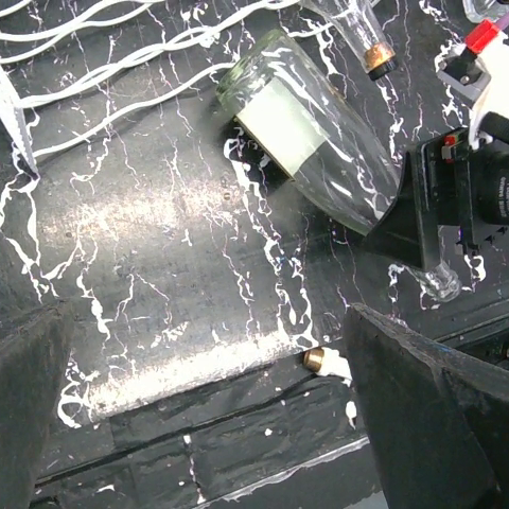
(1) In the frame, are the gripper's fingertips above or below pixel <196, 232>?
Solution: below
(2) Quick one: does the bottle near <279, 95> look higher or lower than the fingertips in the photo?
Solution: higher
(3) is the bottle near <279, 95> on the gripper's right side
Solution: yes
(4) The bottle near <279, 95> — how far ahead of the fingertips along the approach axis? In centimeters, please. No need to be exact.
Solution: roughly 27 cm
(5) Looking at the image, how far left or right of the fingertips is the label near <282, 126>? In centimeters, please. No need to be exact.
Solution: right 6 cm
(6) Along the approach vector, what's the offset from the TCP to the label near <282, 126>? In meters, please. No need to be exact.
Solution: roughly 0.26 m
